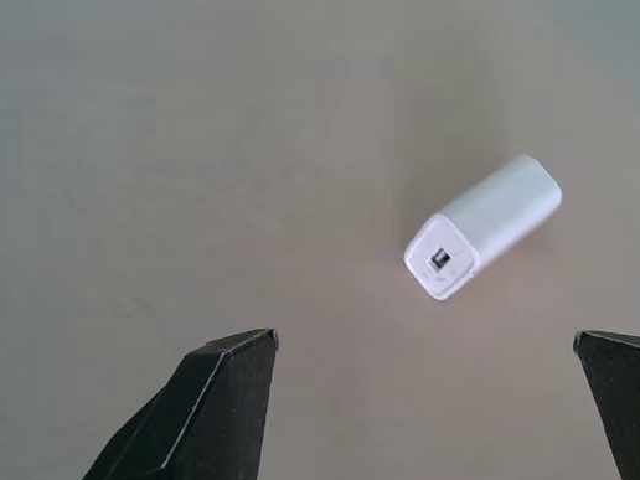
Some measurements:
the charger at [483, 226] real-world length (millimeters): 58
width of the charger at [483, 226] (millimeters): 23
